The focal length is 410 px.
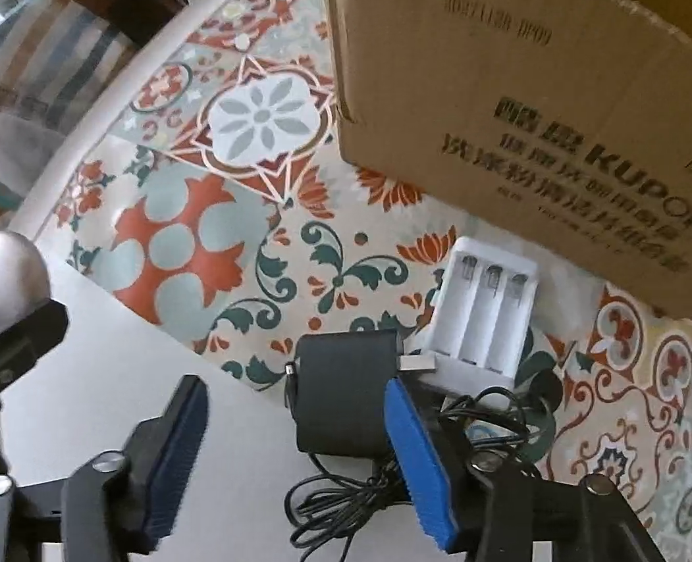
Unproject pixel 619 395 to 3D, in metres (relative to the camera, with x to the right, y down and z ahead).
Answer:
(0.153, 0.062, 0.180)

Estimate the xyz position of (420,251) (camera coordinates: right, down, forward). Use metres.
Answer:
(0.038, -0.015, 0.206)

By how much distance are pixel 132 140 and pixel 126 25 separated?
0.600 ft

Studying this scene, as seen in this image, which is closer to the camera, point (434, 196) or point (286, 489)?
point (286, 489)

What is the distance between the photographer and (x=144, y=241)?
21.1 centimetres

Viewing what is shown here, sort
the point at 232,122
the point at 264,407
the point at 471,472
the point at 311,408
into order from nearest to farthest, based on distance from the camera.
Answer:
the point at 471,472, the point at 311,408, the point at 264,407, the point at 232,122

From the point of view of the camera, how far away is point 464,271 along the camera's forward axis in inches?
7.63

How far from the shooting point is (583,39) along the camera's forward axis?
0.274 feet

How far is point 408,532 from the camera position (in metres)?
0.165

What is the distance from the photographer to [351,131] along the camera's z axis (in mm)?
185

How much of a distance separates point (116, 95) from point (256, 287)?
19.5 cm

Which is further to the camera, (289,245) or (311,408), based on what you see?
(289,245)

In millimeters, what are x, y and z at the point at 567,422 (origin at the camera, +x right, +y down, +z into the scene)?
(116, 72, 178)

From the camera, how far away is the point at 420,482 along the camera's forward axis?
0.276 feet

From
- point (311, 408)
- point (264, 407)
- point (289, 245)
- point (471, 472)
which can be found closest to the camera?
point (471, 472)

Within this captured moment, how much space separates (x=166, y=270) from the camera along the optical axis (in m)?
0.206

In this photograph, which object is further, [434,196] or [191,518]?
[434,196]

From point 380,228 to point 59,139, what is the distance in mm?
296

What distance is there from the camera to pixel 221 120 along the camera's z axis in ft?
0.774

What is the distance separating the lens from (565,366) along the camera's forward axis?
0.605ft

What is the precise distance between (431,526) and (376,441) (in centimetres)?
7.7

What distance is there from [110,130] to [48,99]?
0.421 ft

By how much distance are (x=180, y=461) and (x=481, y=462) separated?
0.068m
